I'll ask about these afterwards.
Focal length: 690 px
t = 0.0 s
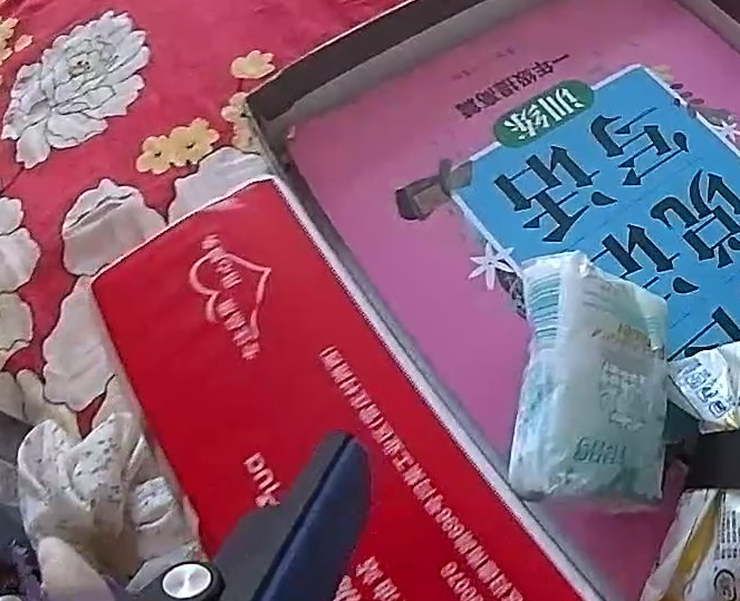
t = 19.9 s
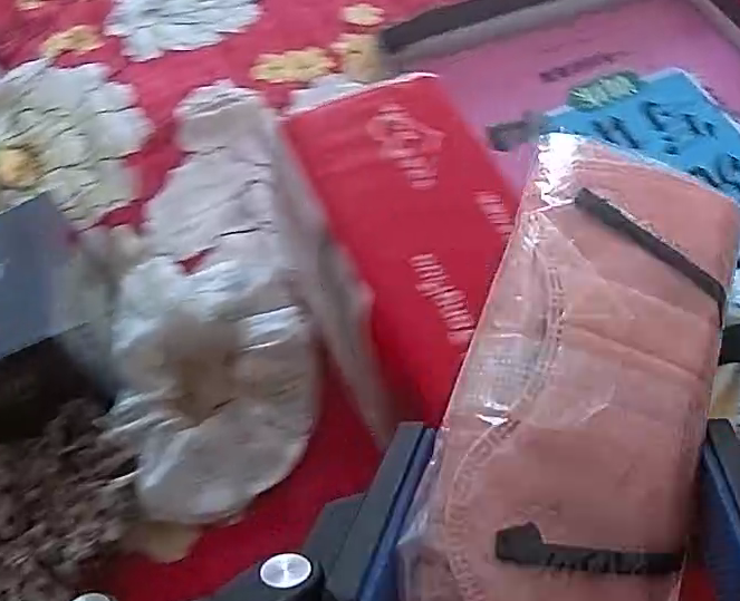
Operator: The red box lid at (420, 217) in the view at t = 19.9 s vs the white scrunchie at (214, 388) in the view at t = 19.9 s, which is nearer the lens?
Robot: red box lid
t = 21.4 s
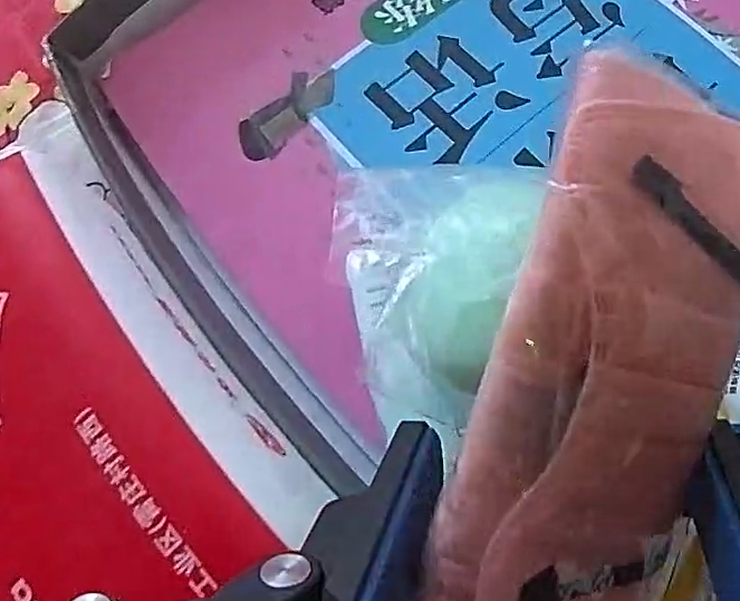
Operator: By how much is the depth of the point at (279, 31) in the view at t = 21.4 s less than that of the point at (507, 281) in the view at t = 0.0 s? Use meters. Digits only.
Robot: 0.042
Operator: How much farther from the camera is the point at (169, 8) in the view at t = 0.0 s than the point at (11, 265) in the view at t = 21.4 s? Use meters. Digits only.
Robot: 0.256
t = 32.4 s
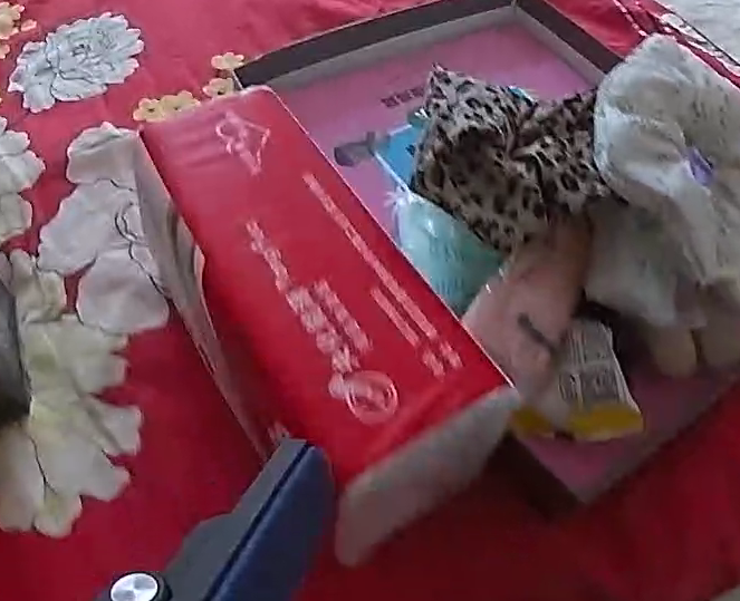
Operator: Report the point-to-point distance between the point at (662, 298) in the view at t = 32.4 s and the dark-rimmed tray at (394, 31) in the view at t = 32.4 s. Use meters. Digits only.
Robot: 0.261
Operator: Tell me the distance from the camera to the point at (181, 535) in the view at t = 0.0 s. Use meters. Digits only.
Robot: 0.223
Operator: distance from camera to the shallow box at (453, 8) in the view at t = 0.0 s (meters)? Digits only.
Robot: 0.303
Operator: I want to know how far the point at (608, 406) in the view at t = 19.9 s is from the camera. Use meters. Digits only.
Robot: 0.101
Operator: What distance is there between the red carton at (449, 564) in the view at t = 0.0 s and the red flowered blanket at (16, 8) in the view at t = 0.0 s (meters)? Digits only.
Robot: 0.466
